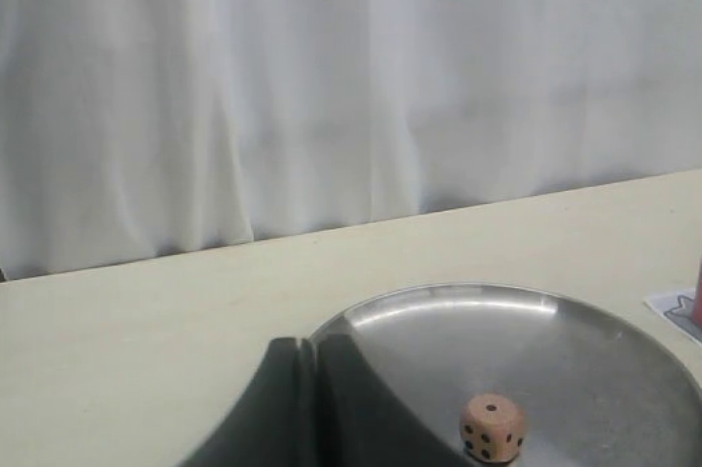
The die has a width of 34 millimeters.
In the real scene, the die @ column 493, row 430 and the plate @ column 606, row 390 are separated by 107 millimeters, point to point.
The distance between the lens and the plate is 422 millimeters.
